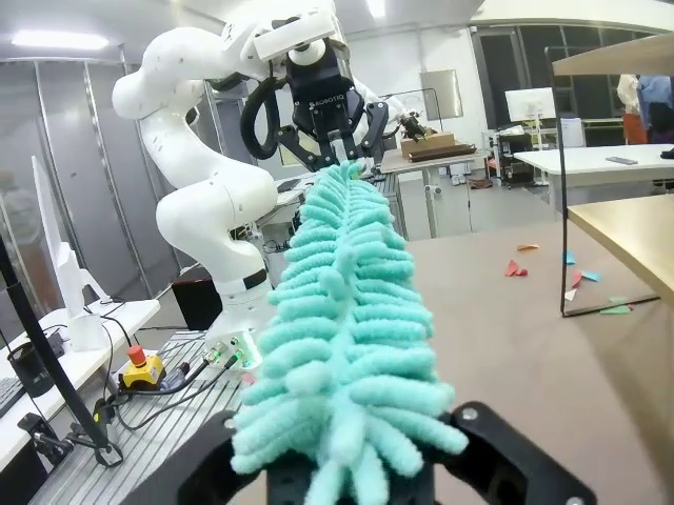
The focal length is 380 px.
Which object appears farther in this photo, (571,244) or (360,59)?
(360,59)

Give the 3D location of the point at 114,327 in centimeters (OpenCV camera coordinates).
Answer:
(-56.0, 16.2, 82.7)

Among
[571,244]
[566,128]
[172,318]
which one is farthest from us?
[566,128]

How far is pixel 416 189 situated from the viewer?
452.4 cm

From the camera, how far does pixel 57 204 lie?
9.142ft

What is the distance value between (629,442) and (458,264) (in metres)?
0.49

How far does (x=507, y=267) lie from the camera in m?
0.66

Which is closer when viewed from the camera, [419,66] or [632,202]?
[632,202]

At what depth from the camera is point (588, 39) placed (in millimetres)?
4435

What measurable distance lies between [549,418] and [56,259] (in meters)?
0.94

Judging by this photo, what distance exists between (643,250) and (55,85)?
4074 millimetres

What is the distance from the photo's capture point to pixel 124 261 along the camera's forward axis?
12.033 feet

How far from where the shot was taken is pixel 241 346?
0.75m

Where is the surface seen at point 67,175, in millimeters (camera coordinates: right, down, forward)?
(-2560, -833, 2884)

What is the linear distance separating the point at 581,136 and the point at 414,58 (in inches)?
109.81

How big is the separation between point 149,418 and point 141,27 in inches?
153.82

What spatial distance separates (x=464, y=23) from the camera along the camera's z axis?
4873 millimetres

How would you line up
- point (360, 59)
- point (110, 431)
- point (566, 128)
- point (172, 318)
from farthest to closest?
1. point (360, 59)
2. point (566, 128)
3. point (172, 318)
4. point (110, 431)

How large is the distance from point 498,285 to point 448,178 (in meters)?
5.01

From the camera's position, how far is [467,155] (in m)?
1.99

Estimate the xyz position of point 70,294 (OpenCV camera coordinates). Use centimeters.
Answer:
(-61.0, 7.1, 71.0)

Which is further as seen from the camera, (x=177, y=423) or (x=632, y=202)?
(x=177, y=423)

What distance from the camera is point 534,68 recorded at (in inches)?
206.77
